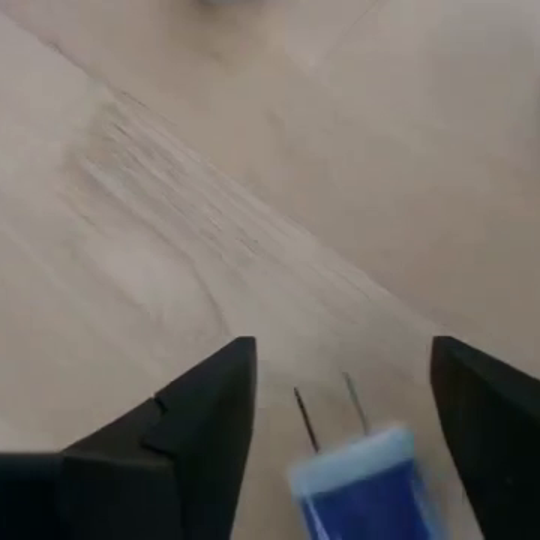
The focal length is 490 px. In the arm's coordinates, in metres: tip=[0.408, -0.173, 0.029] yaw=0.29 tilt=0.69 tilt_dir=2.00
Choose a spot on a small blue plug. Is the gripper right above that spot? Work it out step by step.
Small blue plug: pixel (362, 479)
Spot straight below the gripper: (345, 370)
Error right in the image ~ 0.002 m
Error up in the image ~ -0.027 m
Image right, in the arm's axes = (cos(yaw), sin(yaw)) = (cos(0.29), sin(0.29)) = (0.958, 0.286)
Image up, in the arm's axes = (-sin(yaw), cos(yaw)) = (-0.286, 0.958)
Move = error right * image right + error up * image up = 0.002 * (0.958, 0.286) + (-0.027) * (-0.286, 0.958) = (0.010, -0.025) m
New position = tip + move = (0.408, -0.173) + (0.010, -0.025) = (0.418, -0.198) m
Distance to move = sqrt(0.010**2 + (-0.025)**2) = 0.027 m
Lined up (within 0.02 m)? 0.027 >= 0.02, so no
